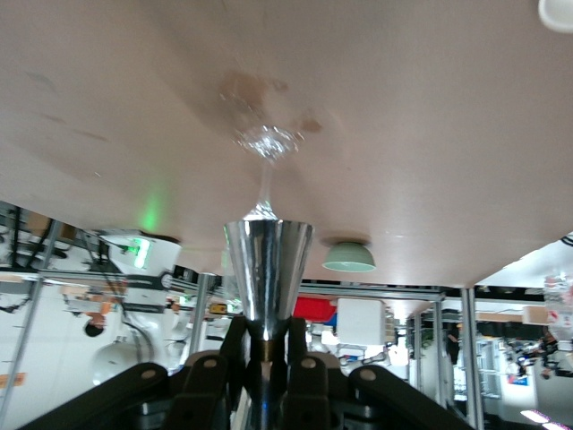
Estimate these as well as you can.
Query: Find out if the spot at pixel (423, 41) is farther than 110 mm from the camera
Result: Yes
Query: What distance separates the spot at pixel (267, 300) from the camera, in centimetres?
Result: That's 14 cm.
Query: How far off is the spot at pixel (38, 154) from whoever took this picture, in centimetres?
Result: It's about 51 cm away.
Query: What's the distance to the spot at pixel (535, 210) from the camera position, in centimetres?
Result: About 57 cm from the camera.
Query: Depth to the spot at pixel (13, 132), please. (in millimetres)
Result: It's roughly 452 mm from the lens.
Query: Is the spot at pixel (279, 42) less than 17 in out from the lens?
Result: Yes
